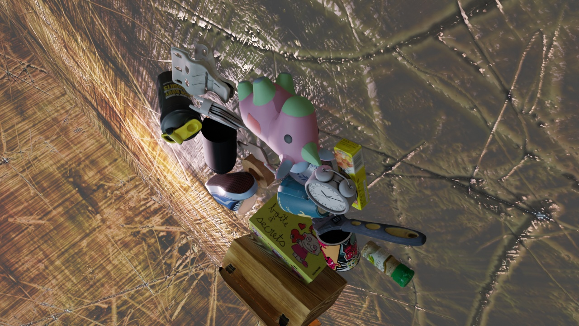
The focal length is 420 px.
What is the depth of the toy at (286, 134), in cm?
72.9
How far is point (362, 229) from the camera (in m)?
0.809
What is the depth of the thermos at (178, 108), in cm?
100.3
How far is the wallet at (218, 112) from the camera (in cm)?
93.2
